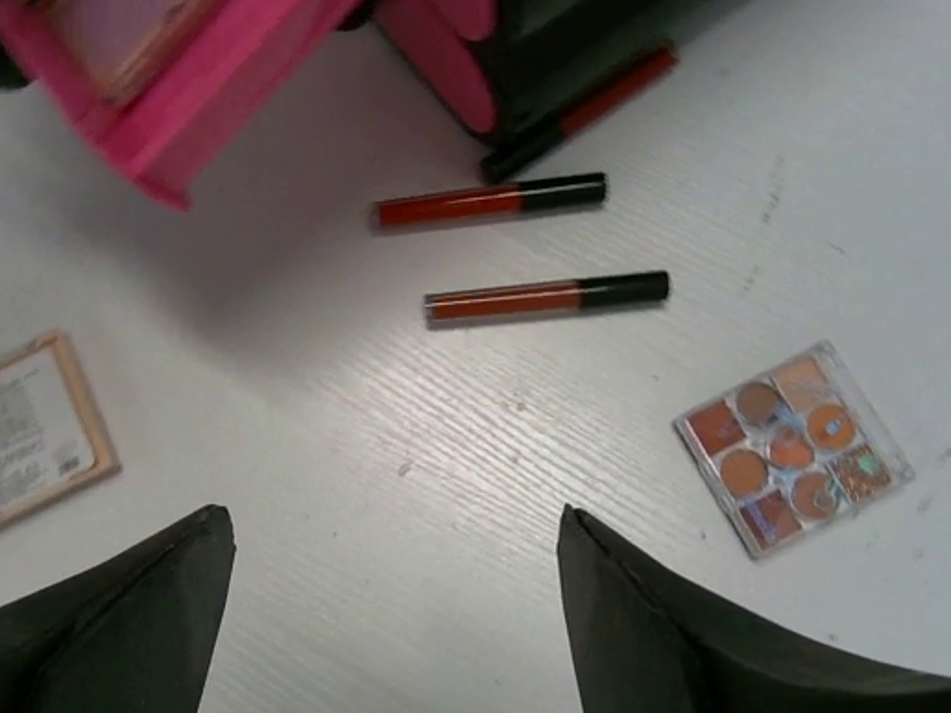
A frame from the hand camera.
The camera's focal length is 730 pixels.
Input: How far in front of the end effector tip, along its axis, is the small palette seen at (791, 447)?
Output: roughly 105 millimetres
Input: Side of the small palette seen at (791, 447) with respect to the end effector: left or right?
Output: right
